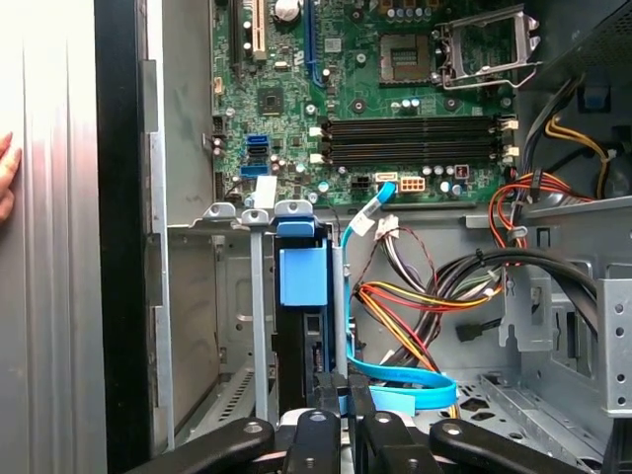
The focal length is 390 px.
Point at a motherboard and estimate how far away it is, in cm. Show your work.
Position in the image: (334, 103)
Edge pixels: (213, 103), (513, 103)
Span in the image = 513 - 213 = 300 px
Actual span: about 24.6 cm
Depth = focal length * actual span / span in the image = 390 * 24.6 / 300 = 32.0 cm
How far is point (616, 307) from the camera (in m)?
0.17
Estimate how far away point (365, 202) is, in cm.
32.3
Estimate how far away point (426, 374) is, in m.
0.22
